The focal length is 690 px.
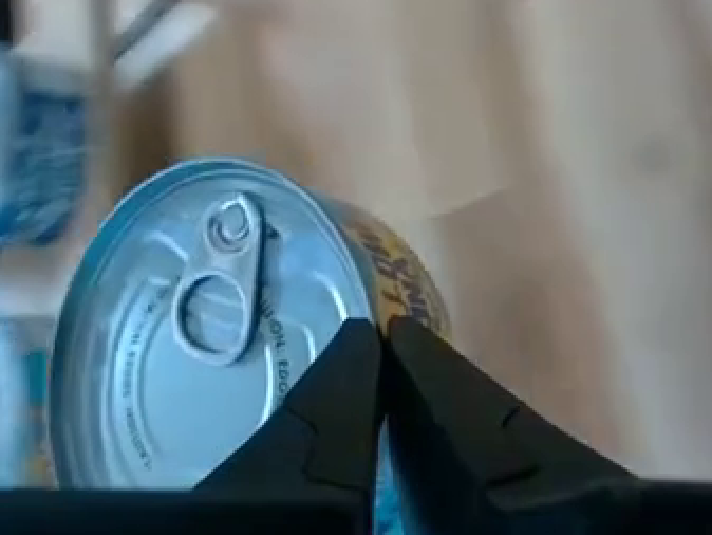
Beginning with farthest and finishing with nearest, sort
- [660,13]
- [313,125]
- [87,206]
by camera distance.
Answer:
[87,206] → [313,125] → [660,13]

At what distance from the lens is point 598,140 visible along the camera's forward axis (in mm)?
173

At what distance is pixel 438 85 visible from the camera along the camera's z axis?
0.210m

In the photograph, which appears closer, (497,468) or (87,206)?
(497,468)

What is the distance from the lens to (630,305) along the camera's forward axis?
16.6cm

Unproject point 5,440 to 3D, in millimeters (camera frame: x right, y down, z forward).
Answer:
(-123, 61, 235)

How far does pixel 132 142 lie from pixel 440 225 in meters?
0.204

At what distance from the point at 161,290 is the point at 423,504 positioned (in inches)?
3.09

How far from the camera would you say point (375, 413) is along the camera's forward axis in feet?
0.245

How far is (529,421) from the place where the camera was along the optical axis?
7.3 cm

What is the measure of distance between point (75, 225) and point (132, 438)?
171 mm

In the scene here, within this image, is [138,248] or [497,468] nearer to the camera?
[497,468]

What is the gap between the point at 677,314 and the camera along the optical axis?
159 millimetres

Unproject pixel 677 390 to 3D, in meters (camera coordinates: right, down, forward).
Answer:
(0.072, 0.027, 0.158)

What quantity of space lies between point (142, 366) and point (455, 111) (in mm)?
119

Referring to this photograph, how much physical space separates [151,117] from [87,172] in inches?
2.76

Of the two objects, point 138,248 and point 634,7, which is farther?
point 634,7

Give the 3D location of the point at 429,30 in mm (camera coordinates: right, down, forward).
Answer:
(23, -74, 213)

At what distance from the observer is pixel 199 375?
0.430 feet

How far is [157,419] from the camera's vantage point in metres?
0.134

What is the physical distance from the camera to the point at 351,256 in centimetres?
11.6

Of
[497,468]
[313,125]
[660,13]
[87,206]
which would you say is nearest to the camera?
[497,468]

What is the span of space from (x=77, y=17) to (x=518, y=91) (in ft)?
0.692
